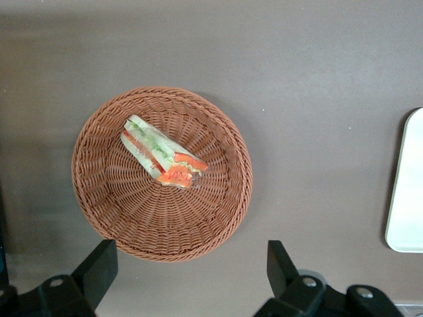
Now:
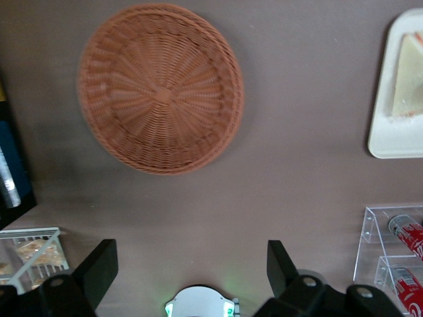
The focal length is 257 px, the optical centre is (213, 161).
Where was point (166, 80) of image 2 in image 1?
hidden
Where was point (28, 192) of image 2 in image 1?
[2, 270]
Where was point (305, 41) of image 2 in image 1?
[318, 127]
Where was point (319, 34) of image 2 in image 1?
[333, 122]
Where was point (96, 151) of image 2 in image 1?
[85, 226]
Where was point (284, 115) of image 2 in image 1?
[294, 200]
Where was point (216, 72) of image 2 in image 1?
[223, 154]
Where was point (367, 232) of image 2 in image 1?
out of view
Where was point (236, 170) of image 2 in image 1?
[239, 255]
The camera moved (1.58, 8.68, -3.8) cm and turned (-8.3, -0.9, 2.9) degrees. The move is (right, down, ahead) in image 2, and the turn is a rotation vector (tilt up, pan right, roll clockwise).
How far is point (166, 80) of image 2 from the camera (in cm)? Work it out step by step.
Same point in image 1: hidden, so can't triangulate
Depth ≈ 48.0 cm
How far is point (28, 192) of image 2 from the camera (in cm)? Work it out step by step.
Same point in image 1: (2, 270)
Lens distortion: small
Without the rotation = (2, 270) rotated by (8.3, 0.9, -2.9) degrees = (24, 237)
Disparity in y = 237 − 192 = 45 px
Pixels from centre = 237 − 161 = 76 px
Depth = (focal length × move down − pixels from centre × move ahead) ÷ disparity = (257 × 8.68 − 76 × (-3.8)) ÷ 45 = (2230.76 − (-288.8)) ÷ 45 = 2519.56 ÷ 45 = 56.0 cm
